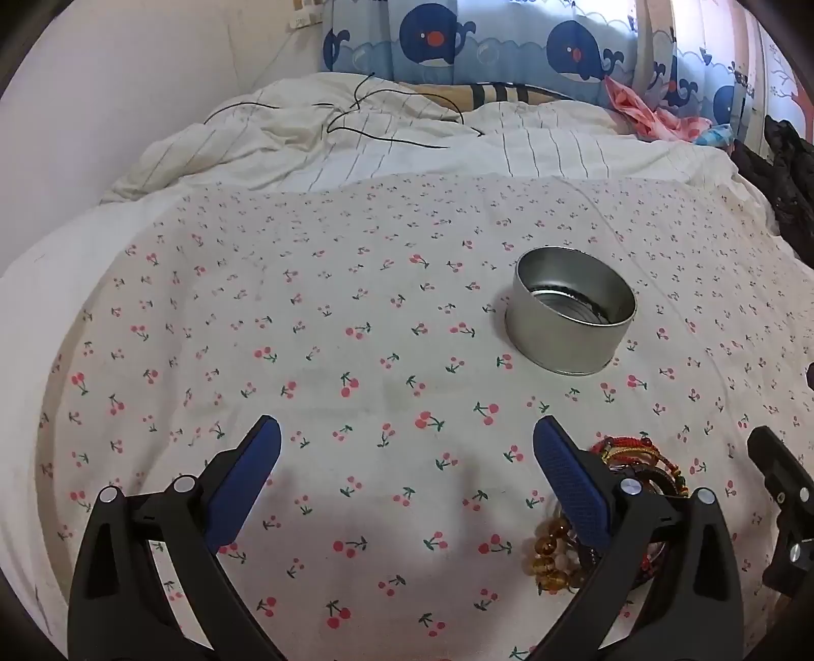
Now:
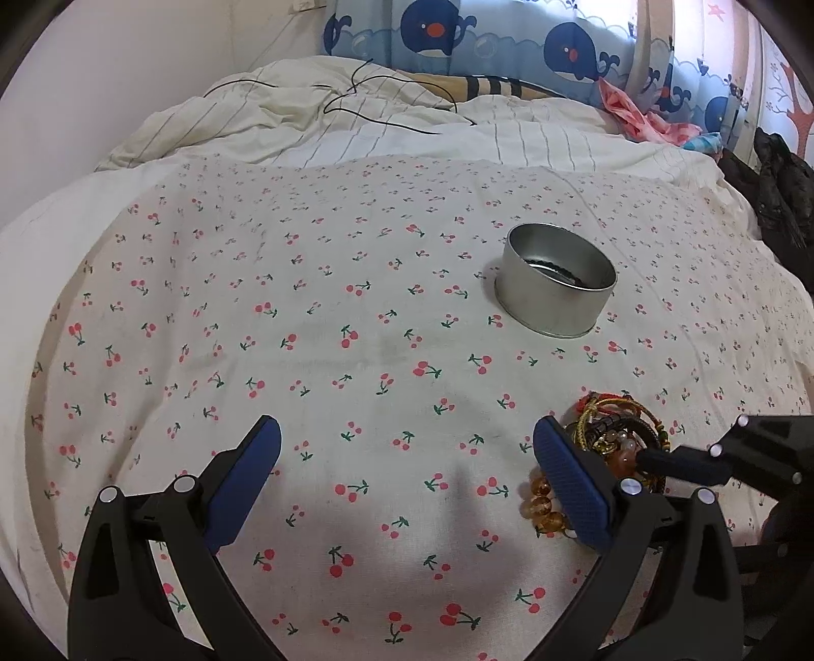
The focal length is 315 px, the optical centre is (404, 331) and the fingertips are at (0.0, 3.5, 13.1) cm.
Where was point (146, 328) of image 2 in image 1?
[148, 374]
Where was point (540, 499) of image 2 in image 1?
[543, 559]
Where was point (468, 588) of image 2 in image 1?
[463, 645]
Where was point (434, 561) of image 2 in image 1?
[429, 618]
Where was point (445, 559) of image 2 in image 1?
[441, 617]
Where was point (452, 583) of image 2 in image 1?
[447, 640]
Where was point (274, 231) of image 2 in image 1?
[274, 266]
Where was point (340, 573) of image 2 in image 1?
[338, 625]
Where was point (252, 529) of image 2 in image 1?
[254, 577]
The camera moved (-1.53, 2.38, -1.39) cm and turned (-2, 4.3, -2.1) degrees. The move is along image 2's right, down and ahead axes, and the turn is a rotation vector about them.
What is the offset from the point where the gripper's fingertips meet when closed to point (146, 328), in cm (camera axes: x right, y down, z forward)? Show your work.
Match in image 1: (148, 374)
Lens distortion: too large to triangulate
Estimated depth ≈ 19.2 cm
Right of the camera ≈ -21.1 cm
Down from the camera ≈ -0.3 cm
From the fingertips = (right, down, depth) − fingertips = (-21.1, -0.3, 19.2) − (0.0, 3.5, 13.1) = (-21.1, -3.8, 6.1) cm
Would closing now pinch that exact spot? no
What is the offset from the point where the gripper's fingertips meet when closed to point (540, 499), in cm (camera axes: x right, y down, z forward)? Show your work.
Match in image 1: (543, 559)
Lens distortion: too large to triangulate
Estimated depth ≈ 14.3 cm
Right of the camera ≈ 7.5 cm
Down from the camera ≈ 9.2 cm
From the fingertips = (right, down, depth) − fingertips = (7.5, 9.2, 14.3) − (0.0, 3.5, 13.1) = (7.5, 5.7, 1.2) cm
Would closing now pinch that exact spot? no
